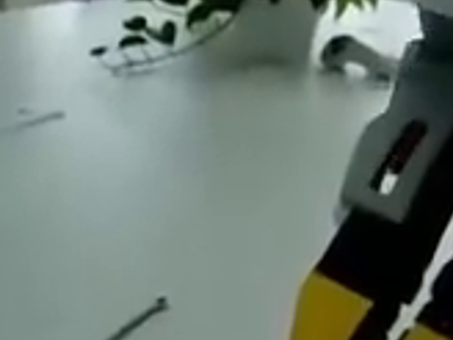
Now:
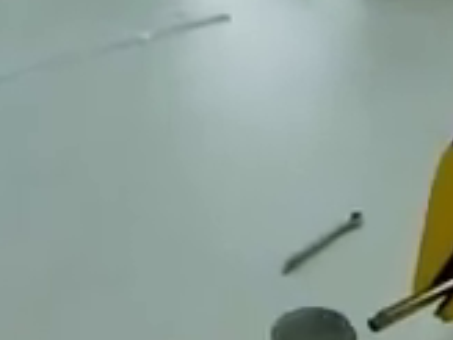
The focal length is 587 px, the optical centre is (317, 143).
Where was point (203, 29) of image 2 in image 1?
[44, 124]
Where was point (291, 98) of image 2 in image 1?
[114, 196]
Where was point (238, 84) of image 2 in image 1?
[70, 183]
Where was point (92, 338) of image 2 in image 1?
out of view
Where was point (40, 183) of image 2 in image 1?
out of view
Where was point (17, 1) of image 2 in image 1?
out of view
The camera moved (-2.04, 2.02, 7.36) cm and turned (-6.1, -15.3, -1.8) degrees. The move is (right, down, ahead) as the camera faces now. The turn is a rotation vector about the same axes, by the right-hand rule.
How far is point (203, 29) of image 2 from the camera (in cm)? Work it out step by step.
In image 1: (44, 124)
Lens distortion: too large to triangulate
Depth by eye ≈ 53.3 cm
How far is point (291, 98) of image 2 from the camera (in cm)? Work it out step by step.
In image 1: (114, 196)
Lens distortion: too large to triangulate
Depth by eye ≈ 40.2 cm
